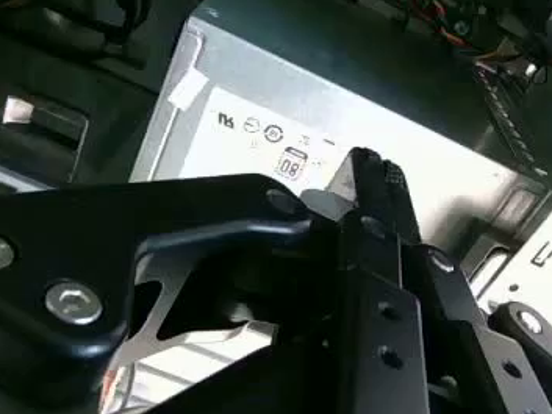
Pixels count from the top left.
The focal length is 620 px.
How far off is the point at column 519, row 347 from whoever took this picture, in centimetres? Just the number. 9.8
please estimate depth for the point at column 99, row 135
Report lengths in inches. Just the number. 12.1
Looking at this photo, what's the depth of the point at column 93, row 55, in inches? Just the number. 14.3
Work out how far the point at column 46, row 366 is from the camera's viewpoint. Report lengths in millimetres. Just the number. 72
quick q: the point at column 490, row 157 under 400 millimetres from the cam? yes
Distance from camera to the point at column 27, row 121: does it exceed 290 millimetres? no
